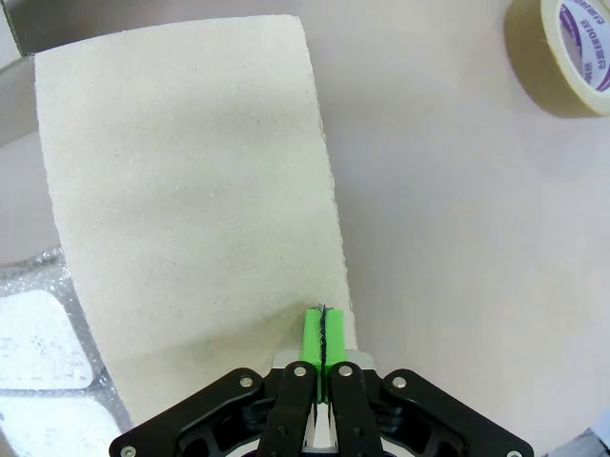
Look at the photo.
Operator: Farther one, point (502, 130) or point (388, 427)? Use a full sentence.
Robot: Between point (502, 130) and point (388, 427), the greater distance from the camera belongs to point (502, 130).
